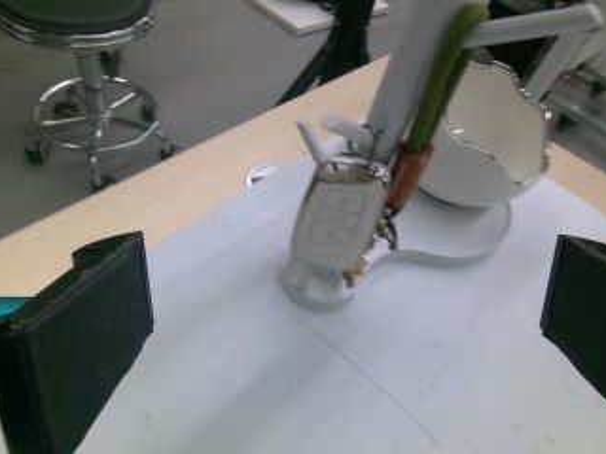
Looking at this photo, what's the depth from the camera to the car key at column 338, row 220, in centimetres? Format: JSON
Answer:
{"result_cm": 21}
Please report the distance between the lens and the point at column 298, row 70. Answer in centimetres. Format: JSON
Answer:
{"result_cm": 171}
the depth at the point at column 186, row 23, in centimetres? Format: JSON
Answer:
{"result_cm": 178}
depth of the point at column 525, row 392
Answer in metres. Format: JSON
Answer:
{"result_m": 0.28}
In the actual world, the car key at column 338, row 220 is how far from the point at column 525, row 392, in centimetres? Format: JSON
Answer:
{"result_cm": 19}
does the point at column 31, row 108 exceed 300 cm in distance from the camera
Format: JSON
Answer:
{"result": false}
